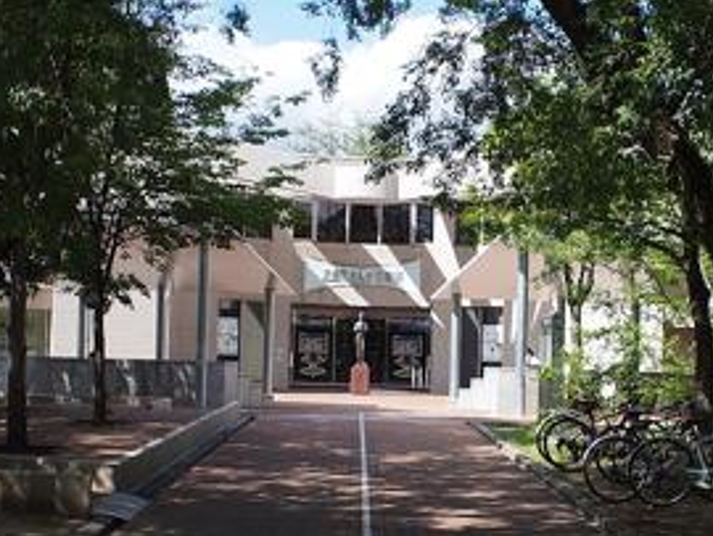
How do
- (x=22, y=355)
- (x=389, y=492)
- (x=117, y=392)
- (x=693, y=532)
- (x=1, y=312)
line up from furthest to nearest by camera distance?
(x=1, y=312) → (x=117, y=392) → (x=22, y=355) → (x=389, y=492) → (x=693, y=532)

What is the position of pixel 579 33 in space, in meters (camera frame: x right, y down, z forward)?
(1.94, -2.04, 13.11)

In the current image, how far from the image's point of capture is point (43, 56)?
1119 cm

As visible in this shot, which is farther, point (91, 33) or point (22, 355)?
point (22, 355)

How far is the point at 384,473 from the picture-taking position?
2071 cm

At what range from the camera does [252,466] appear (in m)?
21.4

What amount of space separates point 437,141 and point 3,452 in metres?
8.27

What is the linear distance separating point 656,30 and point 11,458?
39.1 feet

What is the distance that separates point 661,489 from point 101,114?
7.16m

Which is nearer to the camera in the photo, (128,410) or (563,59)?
(563,59)

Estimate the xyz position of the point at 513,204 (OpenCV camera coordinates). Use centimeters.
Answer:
(202, -82, 1936)

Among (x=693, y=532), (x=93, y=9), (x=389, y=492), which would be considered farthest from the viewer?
(x=389, y=492)

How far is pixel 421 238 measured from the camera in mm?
52799

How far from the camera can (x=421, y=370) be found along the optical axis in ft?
178

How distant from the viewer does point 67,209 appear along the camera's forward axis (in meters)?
13.9

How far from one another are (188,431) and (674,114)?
12.3 metres

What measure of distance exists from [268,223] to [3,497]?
14972 millimetres

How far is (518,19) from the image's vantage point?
49.6 feet

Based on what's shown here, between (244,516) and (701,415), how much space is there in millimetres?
6166

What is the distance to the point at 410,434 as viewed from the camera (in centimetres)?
2917

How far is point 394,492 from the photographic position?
60.2 ft

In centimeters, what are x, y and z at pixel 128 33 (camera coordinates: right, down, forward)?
(-169, -175, 1156)

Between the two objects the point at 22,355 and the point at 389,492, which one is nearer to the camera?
the point at 389,492
